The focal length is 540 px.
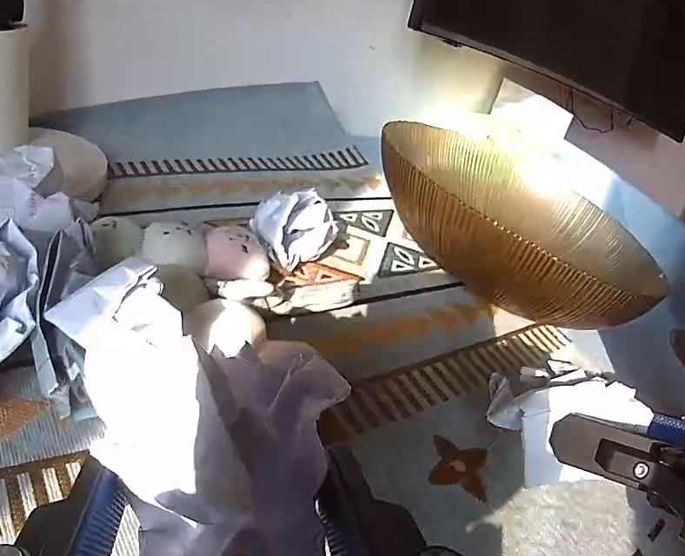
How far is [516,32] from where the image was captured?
1.855 feet

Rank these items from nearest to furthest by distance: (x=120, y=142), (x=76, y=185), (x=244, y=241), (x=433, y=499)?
1. (x=433, y=499)
2. (x=244, y=241)
3. (x=76, y=185)
4. (x=120, y=142)

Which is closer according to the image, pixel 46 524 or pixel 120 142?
pixel 46 524

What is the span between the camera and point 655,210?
62.5 cm

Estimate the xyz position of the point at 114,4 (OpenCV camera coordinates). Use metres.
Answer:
(-0.189, -0.252, 0.404)

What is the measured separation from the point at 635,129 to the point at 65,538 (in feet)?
4.401

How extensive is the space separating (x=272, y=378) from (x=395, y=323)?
0.227 metres

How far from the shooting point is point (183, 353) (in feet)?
0.342

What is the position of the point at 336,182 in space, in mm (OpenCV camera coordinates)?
(-4, -90, 502)

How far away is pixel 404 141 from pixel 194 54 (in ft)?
0.721

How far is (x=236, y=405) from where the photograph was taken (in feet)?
0.350

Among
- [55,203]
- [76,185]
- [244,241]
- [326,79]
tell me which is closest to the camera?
[55,203]

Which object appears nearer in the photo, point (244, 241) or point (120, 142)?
point (244, 241)

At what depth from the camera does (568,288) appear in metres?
0.313

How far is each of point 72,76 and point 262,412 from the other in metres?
0.438

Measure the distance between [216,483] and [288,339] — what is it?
0.199 metres

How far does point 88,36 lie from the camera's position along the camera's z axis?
1.334 feet

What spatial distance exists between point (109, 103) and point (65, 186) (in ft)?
0.549

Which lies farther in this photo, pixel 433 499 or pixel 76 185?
pixel 76 185

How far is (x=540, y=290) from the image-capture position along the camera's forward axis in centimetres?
32.3

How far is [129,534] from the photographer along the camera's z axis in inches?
6.65

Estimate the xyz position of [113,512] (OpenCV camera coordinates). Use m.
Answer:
(-0.045, 0.048, 0.093)

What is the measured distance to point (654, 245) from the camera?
63.1 cm
